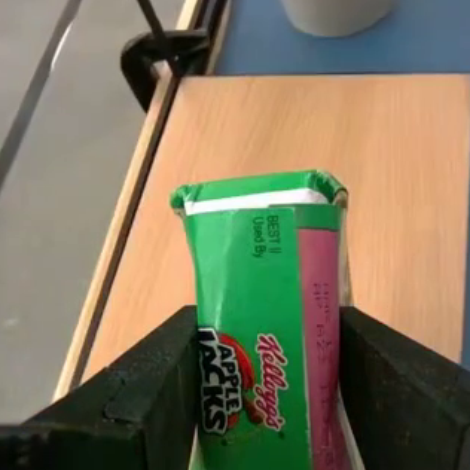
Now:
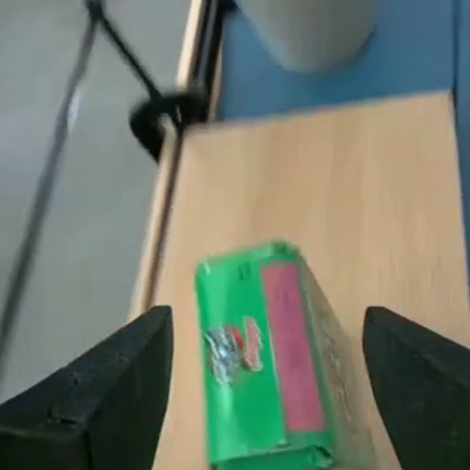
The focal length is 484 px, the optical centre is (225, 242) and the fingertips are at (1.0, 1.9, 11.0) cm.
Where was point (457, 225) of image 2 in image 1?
[461, 215]
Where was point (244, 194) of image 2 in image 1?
[236, 154]
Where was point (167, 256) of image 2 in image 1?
[142, 209]
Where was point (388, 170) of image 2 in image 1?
[396, 150]
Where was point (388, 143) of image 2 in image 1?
[400, 122]
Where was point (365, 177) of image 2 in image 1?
[369, 154]
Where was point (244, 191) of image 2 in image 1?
[237, 151]
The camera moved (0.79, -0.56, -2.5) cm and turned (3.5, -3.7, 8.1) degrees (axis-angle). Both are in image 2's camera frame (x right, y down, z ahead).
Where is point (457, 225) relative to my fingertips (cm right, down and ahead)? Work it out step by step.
In image 1: (461, 215)
Lens distortion: small
Without the rotation = (461, 215) rotated by (-3.5, 3.7, -8.1) degrees = (496, 208)
Disparity in x = 496 - 457 = 39 px
Pixels from centre = 496 - 225 = 271 px
Depth = (focal length * move right - pixels from centre * move ahead) / disparity = (484 * 0.79 - 271 * (-2.5)) / 39 = (382.36 - (-677.5)) / 39 = 1059.86 / 39 = 27.2 cm
Right of the camera = (x - centre x) * depth / focal length = (457 - 225) * 27.2 / 484 = 13.0 cm
Down from the camera = (y - centre y) * depth / focal length = (225 - 242) * 27.2 / 484 = -1.0 cm
From the fingertips = (right, down, depth) - fingertips = (13.0, -1.0, 27.2) - (1.0, 1.9, 11.0) = (12.0, -2.9, 16.2) cm
Between the fingers? no
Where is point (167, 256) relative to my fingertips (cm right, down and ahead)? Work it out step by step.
In image 1: (142, 209)
Lens distortion: small
Without the rotation = (142, 209) rotated by (-3.5, 3.7, -8.1) degrees = (172, 248)
Disparity in y = 248 - 256 = -8 px, too small to triangulate
Depth ≈ 33.8 cm
Right of the camera = (x - centre x) * depth / focal length = (167 - 225) * 33.8 / 484 = -4.1 cm
Down from the camera = (y - centre y) * depth / focal length = (256 - 242) * 33.8 / 484 = 1.0 cm
From the fingertips = (right, down, depth) - fingertips = (-4.1, 1.0, 33.8) - (1.0, 1.9, 11.0) = (-5.1, -0.9, 22.8) cm
Between the fingers? no
